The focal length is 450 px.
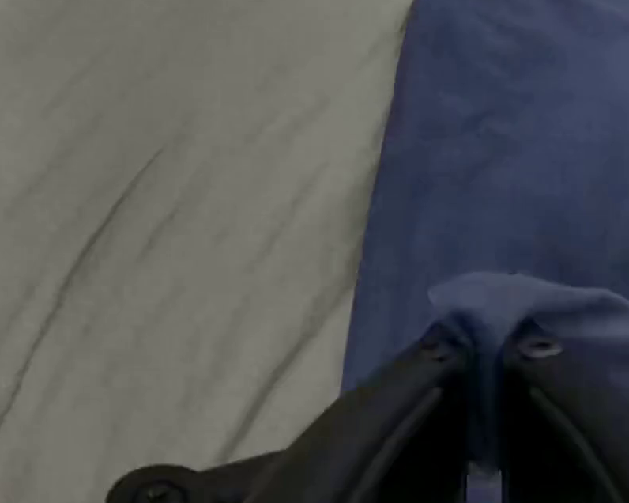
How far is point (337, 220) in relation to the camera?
171 mm

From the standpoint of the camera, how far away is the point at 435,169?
0.574ft

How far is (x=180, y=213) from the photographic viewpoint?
0.17 metres

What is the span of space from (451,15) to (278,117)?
97mm

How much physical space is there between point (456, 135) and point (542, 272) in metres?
0.07

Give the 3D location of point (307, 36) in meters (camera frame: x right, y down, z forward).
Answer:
(-0.007, -0.089, 0.179)

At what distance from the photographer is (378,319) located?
0.17m

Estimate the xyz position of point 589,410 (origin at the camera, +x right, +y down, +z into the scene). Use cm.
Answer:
(4.3, 3.0, 6.4)

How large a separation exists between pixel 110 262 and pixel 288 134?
0.08 m

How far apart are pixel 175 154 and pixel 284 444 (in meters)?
0.11

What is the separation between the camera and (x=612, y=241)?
0.17 m

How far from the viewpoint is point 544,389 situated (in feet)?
0.24

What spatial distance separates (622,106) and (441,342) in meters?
0.18

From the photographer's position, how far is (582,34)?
0.616 feet

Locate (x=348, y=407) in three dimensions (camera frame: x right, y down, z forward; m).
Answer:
(0.005, 0.029, 0.081)

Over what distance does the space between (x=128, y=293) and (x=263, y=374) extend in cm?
5.6

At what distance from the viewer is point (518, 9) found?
0.19 m

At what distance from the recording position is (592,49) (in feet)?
0.61
